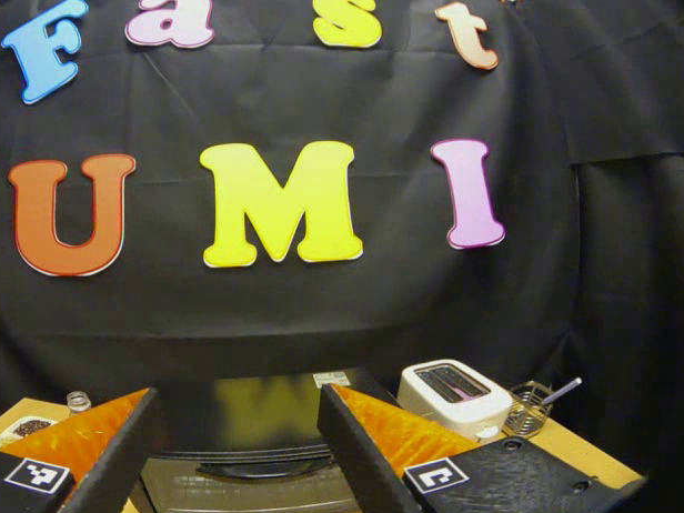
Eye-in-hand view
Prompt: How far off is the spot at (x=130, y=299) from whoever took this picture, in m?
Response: It's about 0.600 m away.

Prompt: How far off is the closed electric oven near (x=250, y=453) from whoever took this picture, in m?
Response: It's about 0.288 m away.

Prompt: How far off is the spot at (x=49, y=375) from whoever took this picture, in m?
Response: It's about 0.542 m away.

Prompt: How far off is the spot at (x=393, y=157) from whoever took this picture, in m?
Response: It's about 0.771 m away.

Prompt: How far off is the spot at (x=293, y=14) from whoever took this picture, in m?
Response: It's about 0.705 m away.

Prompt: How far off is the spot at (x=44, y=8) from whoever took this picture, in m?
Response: It's about 0.454 m away.

